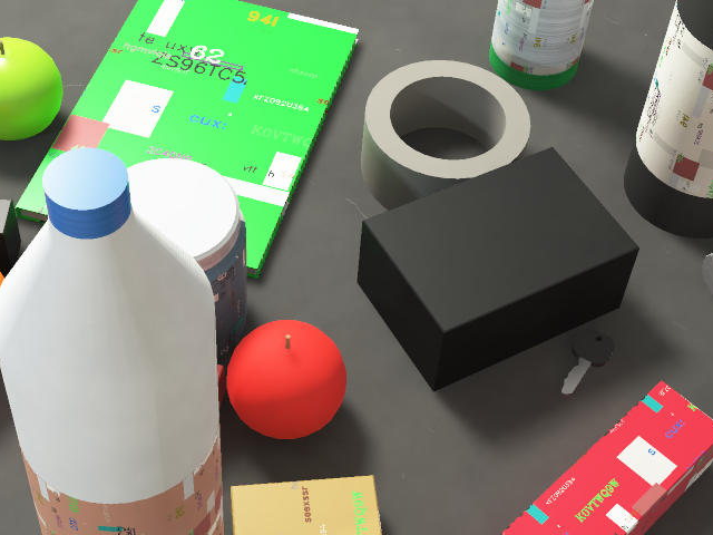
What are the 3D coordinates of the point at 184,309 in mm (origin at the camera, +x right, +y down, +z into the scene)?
(-67, 16, 540)

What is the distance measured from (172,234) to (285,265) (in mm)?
133

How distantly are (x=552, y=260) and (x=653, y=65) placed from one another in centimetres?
26.9

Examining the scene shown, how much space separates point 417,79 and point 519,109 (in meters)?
0.071

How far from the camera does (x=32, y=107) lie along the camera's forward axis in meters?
0.893

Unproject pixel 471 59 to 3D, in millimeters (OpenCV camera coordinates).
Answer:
(84, -151, 1006)

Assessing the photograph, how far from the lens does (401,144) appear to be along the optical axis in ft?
2.894

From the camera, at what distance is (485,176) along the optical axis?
851 millimetres

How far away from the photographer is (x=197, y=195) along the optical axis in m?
0.775

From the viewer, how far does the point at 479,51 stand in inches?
39.84

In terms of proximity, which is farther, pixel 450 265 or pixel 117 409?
pixel 450 265

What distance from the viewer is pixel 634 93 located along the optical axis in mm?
994

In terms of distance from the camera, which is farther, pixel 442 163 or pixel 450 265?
pixel 442 163

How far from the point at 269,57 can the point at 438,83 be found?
130 mm

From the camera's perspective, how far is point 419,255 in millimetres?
809

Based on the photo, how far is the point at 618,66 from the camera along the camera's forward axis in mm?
1011

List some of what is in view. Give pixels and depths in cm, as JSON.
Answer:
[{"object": "box", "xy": [494, 266], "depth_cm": 80.7}, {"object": "bottle", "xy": [110, 363], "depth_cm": 52.5}]

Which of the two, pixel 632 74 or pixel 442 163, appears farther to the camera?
pixel 632 74
